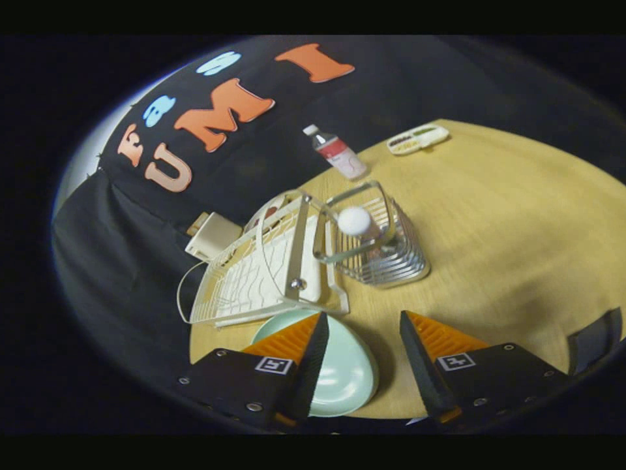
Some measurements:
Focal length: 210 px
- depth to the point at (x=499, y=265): 14.1 cm.
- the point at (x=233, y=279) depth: 55.7 cm.
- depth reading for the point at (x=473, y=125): 30.3 cm.
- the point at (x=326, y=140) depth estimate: 41.1 cm.
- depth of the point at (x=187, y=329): 92.8 cm.
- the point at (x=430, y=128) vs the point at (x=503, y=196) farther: The point at (x=430, y=128).
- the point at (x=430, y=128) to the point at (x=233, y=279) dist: 67.1 cm.
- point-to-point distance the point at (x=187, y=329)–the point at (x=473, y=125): 149.8 cm.
